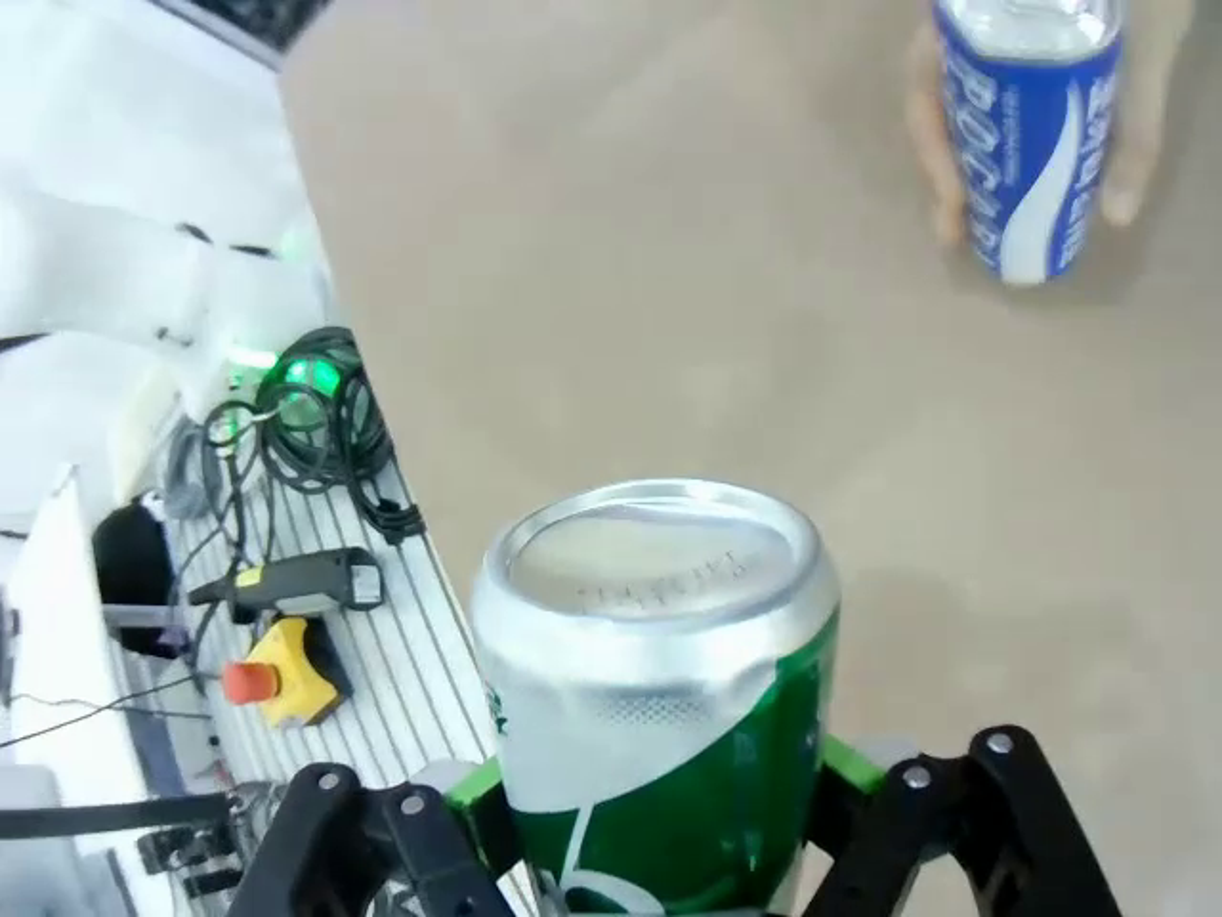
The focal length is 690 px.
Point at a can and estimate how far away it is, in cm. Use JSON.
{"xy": [655, 619], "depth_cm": 7.8}
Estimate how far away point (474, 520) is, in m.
0.36
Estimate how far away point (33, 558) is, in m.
0.82
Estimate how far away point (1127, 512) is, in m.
0.21
